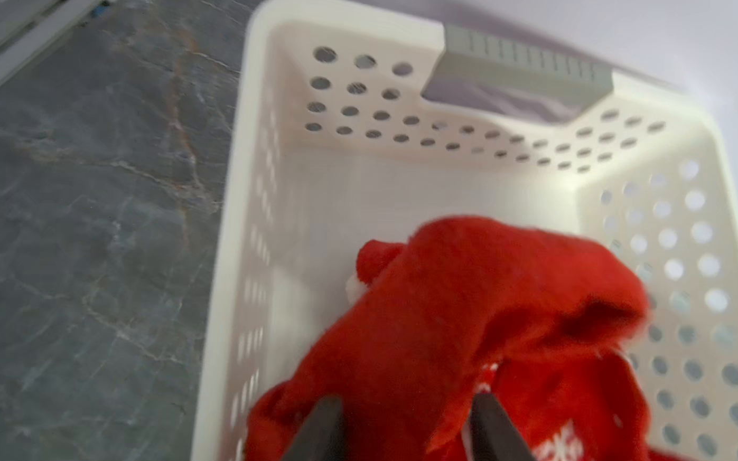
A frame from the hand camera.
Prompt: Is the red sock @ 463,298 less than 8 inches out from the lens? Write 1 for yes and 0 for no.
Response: 1

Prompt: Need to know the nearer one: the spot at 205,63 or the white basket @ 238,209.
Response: The white basket @ 238,209.

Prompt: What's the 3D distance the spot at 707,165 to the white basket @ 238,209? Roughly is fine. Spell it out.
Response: Eight inches.

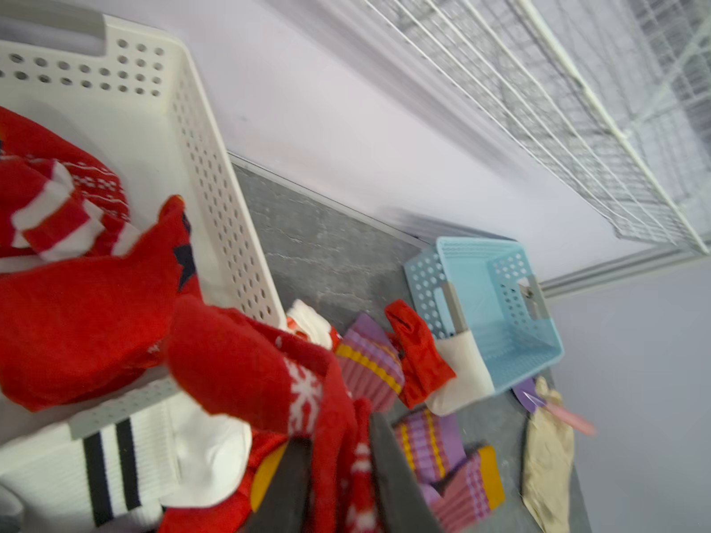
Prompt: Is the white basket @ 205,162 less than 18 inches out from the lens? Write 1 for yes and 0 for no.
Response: 1

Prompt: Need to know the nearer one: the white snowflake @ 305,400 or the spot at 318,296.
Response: The white snowflake @ 305,400.

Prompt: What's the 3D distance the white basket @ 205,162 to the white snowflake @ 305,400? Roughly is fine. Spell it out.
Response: Eleven inches.

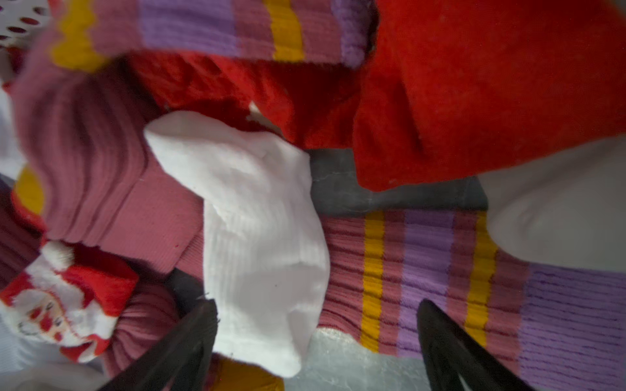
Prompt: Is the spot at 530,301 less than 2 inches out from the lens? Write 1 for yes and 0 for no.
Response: 0

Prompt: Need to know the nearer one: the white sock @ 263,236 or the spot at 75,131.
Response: The spot at 75,131.

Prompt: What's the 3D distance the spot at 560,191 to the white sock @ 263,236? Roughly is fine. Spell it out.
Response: Four inches.

